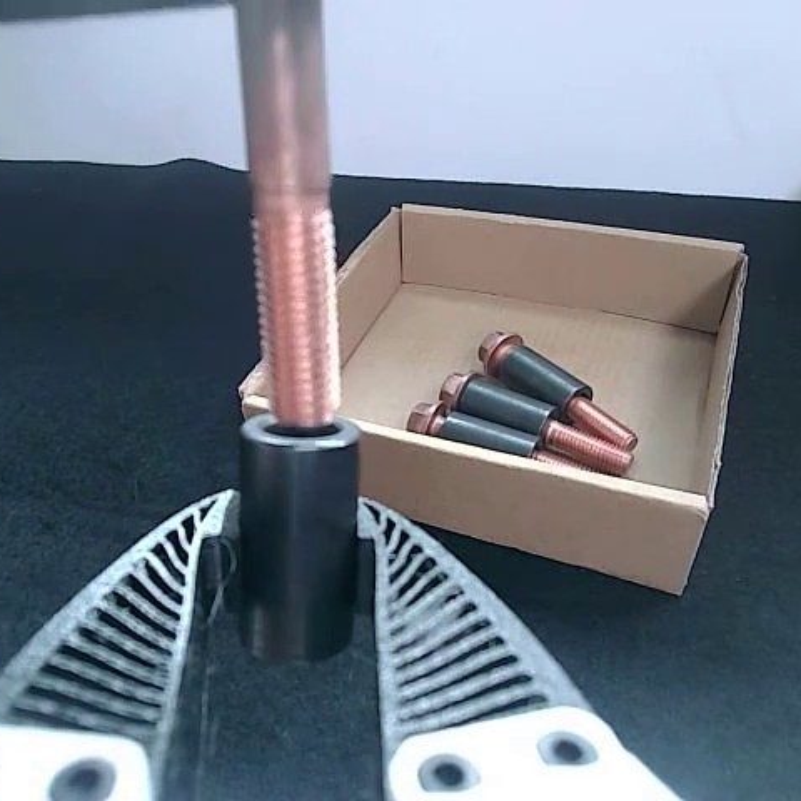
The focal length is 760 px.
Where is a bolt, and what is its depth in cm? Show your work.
Location: (513, 362)
Endpoints: (483, 343), (635, 434)
Size in pixels = sqrt((635 - 483)**2 + (434 - 343)**2) = 177 px
Physical size ~ 7.3 cm
Depth = focal length * physical size / size in pixels = 760 * 7.3 / 177 = 31.3 cm
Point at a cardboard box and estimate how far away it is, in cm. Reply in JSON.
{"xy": [634, 309], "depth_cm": 36.0}
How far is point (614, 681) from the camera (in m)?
0.231
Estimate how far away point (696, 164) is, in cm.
45.4
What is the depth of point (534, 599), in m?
0.257
